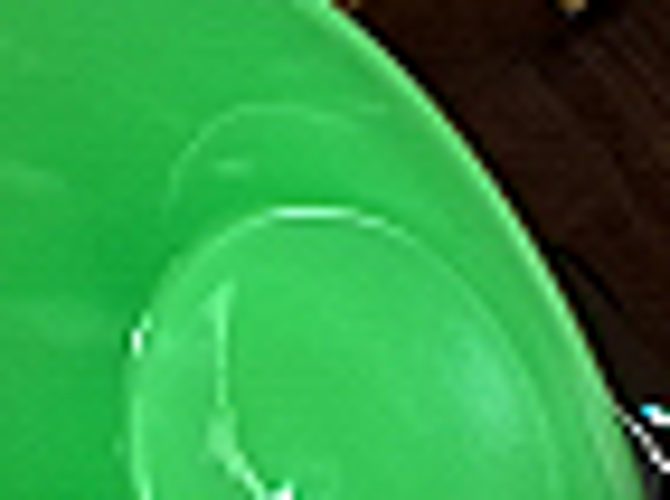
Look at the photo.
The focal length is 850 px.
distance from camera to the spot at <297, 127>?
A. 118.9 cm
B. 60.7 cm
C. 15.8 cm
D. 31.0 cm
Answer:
C
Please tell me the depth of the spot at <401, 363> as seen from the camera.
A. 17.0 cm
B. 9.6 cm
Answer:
A
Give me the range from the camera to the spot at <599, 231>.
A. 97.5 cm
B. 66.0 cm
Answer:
A
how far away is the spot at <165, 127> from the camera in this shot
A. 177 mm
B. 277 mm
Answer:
A
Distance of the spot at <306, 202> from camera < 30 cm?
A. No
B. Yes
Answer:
B
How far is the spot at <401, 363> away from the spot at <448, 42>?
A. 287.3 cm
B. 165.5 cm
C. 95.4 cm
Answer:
C
